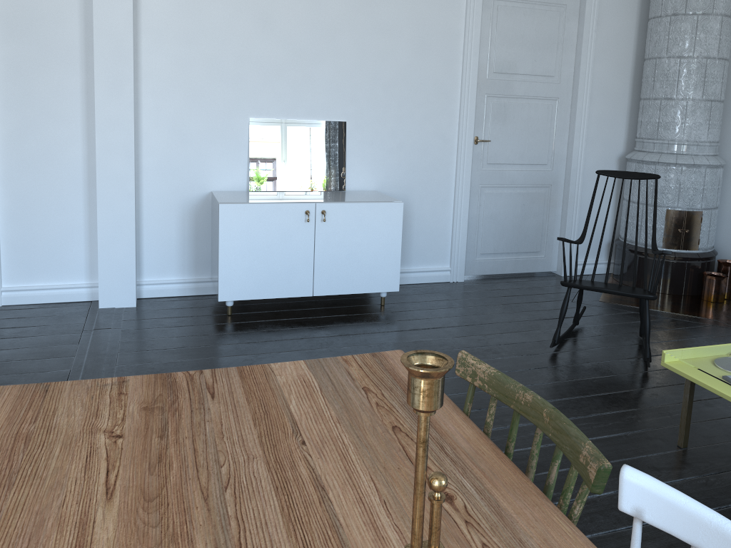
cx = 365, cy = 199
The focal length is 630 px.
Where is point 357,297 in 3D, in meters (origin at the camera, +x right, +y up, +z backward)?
(-0.06, -0.71, -4.48)

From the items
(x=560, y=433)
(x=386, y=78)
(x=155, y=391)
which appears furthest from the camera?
(x=386, y=78)

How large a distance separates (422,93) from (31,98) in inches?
104

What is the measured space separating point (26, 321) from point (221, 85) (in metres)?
1.89

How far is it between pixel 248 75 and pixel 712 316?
363 cm

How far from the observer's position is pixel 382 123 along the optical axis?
464cm

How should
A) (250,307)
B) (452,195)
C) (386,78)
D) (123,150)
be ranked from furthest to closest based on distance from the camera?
(452,195) > (386,78) > (250,307) > (123,150)

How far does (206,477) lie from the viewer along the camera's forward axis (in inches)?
41.9

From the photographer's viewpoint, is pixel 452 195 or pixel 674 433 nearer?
pixel 674 433

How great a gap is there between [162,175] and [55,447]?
3.23 meters

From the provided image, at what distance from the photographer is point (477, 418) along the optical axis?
110 inches

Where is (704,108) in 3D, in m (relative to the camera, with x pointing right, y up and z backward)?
(2.57, 0.68, -4.76)

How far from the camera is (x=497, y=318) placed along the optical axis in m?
4.16

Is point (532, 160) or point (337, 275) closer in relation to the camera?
point (337, 275)

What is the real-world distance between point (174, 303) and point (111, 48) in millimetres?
1680

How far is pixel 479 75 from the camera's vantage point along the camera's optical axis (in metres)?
4.89

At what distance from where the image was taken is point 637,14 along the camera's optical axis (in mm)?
5205

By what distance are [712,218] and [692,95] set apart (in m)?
0.98

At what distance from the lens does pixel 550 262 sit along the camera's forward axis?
17.6ft

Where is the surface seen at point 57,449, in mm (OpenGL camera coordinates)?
(-552, -449, -1126)

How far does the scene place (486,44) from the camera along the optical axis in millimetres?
4870

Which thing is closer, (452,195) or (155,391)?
(155,391)

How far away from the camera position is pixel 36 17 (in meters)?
3.84
